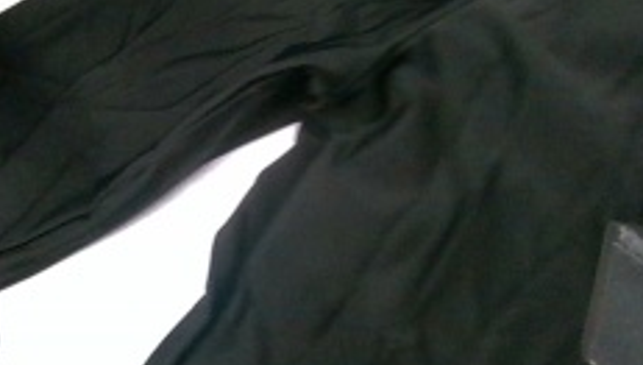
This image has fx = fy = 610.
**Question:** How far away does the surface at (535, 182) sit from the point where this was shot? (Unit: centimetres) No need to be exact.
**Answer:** It's 20 cm away.

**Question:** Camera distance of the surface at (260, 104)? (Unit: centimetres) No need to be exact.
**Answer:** About 24 cm from the camera.

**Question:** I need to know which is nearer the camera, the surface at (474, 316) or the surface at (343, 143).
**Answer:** Should be the surface at (474, 316).

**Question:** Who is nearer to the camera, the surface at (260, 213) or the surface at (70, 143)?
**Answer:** Closer: the surface at (260, 213)

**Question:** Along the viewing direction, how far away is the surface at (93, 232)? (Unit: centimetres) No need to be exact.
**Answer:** Its depth is about 23 cm.

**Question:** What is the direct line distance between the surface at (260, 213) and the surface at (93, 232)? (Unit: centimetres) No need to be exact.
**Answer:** Estimated: 7 cm.

